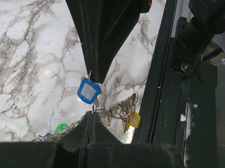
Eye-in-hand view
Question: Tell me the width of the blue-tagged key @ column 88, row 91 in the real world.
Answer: 2.3 centimetres

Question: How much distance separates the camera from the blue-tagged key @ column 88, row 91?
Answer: 16.3 centimetres

